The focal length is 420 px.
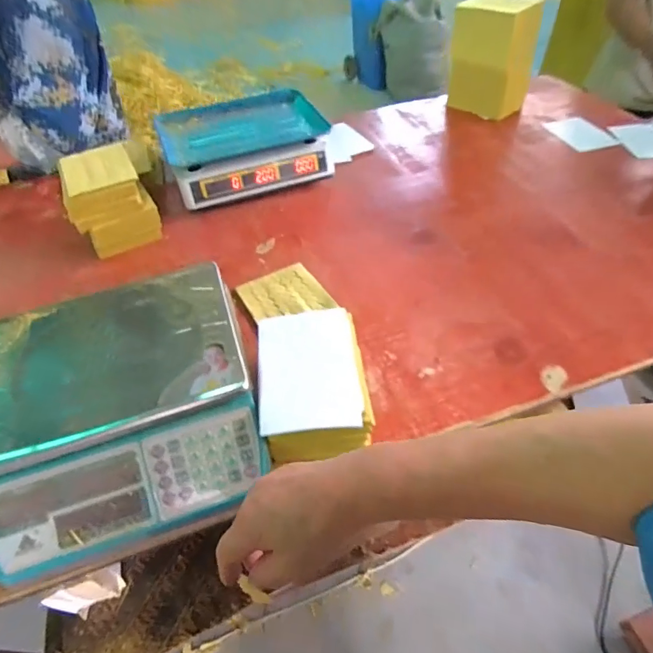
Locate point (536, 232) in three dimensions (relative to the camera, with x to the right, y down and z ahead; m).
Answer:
(0.373, -0.167, 0.747)

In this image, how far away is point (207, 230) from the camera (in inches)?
32.07

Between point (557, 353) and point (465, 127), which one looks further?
point (465, 127)

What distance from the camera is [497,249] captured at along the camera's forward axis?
0.728 m

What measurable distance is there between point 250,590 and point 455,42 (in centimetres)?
130.3

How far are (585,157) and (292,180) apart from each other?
2.103 feet

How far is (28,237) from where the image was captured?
90.4cm

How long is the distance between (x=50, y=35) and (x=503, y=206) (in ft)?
3.042

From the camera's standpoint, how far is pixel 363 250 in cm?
77.5

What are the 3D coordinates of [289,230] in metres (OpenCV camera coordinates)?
(-0.070, -0.183, 0.803)

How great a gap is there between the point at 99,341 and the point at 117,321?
0.033m

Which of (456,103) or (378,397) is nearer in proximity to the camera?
(378,397)

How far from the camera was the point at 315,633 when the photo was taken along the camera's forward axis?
3.640 ft

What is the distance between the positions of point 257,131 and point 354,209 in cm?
25.2

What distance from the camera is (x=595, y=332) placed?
61.3 cm

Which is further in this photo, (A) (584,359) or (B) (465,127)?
(B) (465,127)

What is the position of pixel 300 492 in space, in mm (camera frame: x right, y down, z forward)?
(-18, 114, 291)

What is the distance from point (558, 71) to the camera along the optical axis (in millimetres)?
2195

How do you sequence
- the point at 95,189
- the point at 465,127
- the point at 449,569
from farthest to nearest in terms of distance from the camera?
the point at 449,569 → the point at 465,127 → the point at 95,189

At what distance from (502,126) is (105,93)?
0.946 meters

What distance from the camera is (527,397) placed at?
0.549m

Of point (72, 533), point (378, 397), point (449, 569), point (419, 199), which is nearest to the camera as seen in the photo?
point (72, 533)

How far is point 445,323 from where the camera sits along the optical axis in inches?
24.90
